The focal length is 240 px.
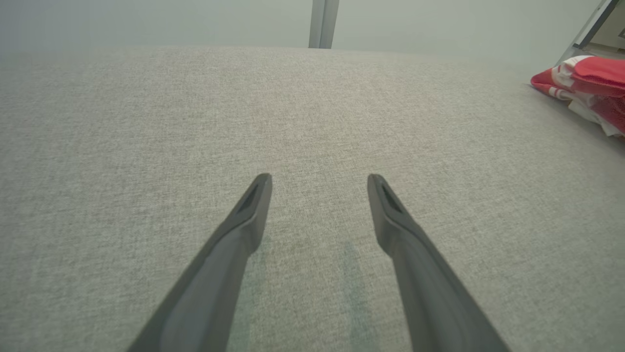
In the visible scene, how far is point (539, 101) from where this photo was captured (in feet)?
1.01

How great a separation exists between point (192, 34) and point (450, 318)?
2.174 feet

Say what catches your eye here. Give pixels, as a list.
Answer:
- garment (590,88)

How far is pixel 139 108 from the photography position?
7.08 inches

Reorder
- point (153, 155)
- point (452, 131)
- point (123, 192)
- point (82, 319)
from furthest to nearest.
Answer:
point (452, 131), point (153, 155), point (123, 192), point (82, 319)

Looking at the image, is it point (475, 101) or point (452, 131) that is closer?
point (452, 131)

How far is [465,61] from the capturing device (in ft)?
1.21

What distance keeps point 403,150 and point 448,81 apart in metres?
0.18

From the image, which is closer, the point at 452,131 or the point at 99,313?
the point at 99,313

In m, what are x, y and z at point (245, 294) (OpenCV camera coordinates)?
(-0.030, 0.056, 0.107)

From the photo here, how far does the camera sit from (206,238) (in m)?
0.12

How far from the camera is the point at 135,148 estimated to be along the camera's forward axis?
0.496 ft

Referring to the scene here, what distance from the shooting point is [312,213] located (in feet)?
0.45

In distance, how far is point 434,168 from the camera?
0.18 metres

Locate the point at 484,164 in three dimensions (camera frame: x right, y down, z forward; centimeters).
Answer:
(13.9, -0.5, 19.0)

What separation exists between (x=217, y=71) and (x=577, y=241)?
0.33m

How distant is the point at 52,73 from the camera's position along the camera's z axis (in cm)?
20.1

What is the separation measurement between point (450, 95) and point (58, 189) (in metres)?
0.34
